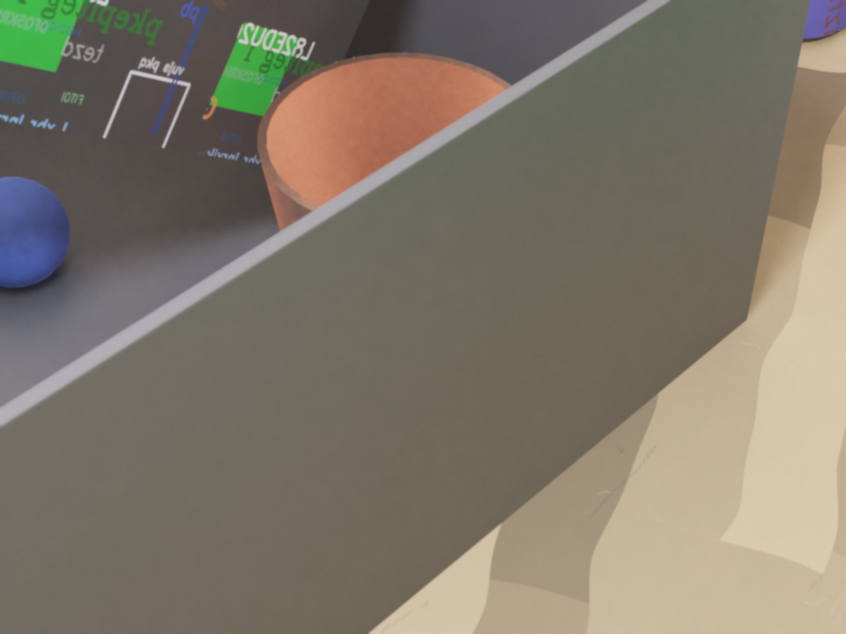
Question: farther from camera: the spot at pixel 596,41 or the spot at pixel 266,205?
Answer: spot at pixel 266,205

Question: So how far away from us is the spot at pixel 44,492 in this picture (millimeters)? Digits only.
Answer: 343

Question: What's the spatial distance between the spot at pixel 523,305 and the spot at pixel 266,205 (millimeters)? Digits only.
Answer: 196

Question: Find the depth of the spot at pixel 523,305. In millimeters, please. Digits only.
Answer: 458

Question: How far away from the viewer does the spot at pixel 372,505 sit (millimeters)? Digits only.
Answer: 452

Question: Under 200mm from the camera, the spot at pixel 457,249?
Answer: No

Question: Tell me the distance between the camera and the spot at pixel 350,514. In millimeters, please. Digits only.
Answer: 445

